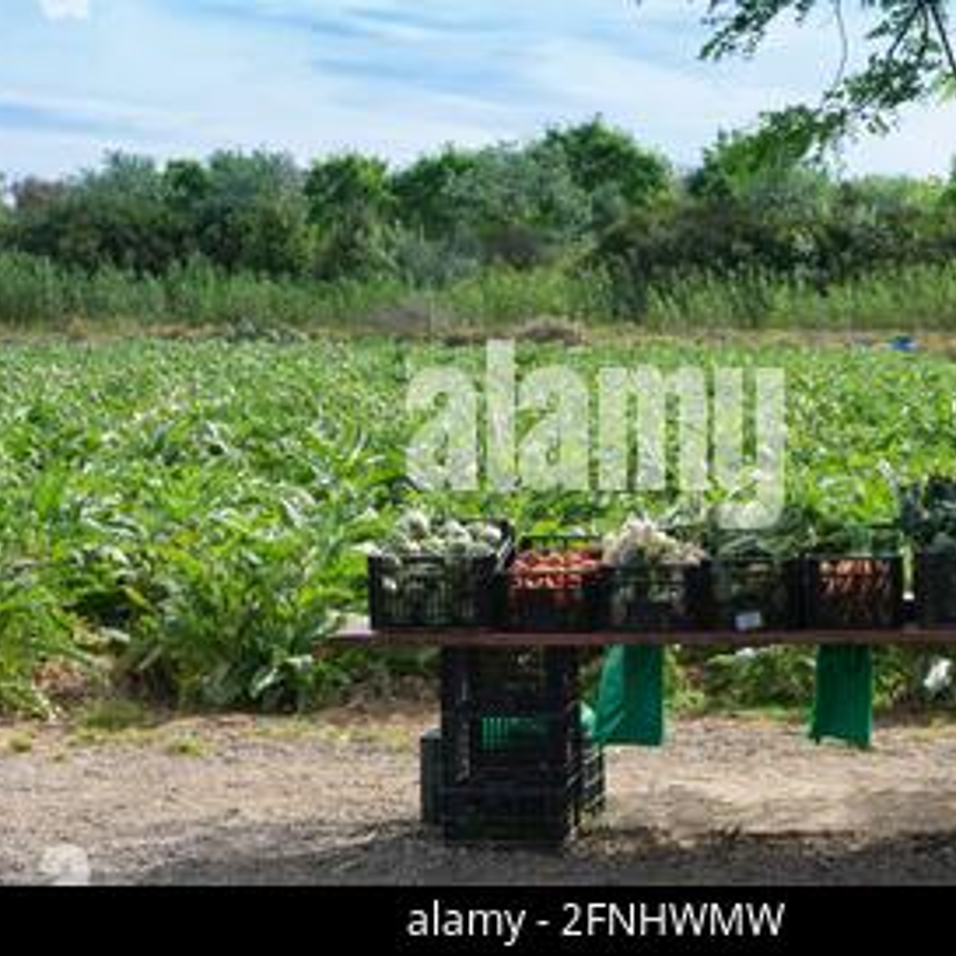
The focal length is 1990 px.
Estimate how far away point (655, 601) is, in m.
6.566
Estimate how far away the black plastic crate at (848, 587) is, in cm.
650.8
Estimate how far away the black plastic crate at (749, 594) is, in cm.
653.1
